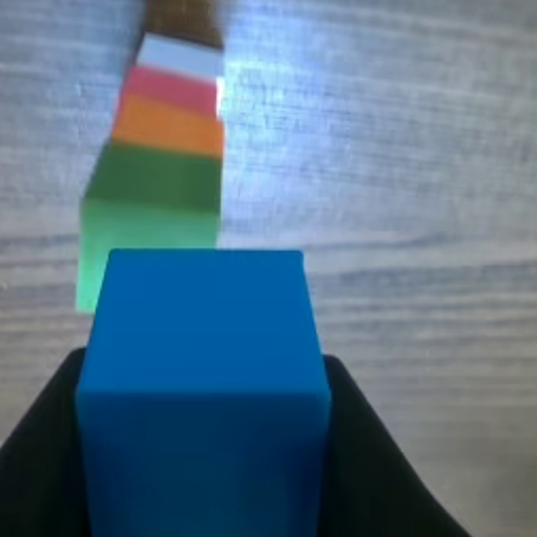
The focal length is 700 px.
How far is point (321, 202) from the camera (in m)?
0.24
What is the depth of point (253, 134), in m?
0.23
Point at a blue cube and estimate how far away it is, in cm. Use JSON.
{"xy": [202, 385], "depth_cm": 7.7}
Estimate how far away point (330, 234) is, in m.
0.25
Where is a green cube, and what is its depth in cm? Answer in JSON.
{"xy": [151, 202], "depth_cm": 13.9}
